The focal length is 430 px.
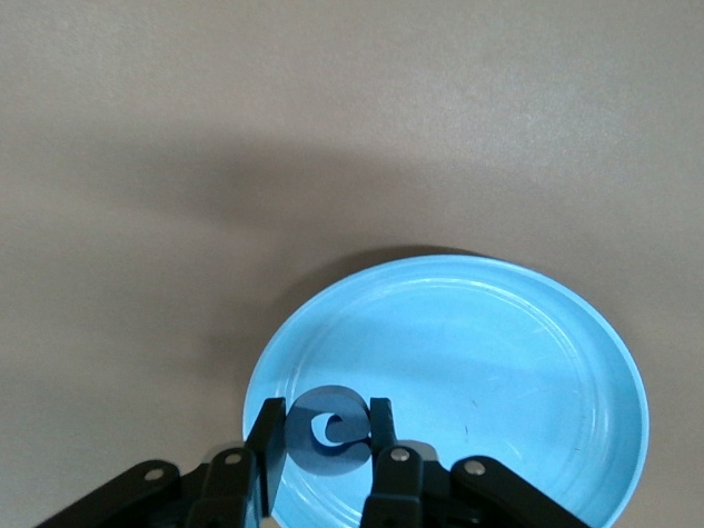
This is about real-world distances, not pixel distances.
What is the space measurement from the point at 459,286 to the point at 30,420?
262 millimetres

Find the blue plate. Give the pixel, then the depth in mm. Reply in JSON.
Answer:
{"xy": [497, 365], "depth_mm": 221}

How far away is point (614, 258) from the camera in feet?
0.68

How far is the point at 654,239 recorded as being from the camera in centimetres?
20.3

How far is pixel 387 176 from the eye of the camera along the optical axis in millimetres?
205

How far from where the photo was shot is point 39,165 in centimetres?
21.5

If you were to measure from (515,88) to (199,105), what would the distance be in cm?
14.5

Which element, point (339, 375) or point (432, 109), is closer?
point (432, 109)

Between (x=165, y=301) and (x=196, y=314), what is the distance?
18mm

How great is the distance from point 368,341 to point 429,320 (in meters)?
0.03

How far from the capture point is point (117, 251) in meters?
0.22

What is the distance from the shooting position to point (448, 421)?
0.23m

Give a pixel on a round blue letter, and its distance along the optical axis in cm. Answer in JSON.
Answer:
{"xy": [328, 434], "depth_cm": 14.8}

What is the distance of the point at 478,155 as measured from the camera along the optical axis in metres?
0.20

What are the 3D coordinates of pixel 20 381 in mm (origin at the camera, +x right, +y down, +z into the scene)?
(-193, 69, 249)

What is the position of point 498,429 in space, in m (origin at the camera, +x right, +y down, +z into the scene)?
(0.079, 0.090, 0.231)

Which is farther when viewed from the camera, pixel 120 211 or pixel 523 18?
pixel 120 211

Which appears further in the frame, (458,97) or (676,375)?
(676,375)

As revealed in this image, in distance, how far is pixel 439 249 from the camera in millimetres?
212
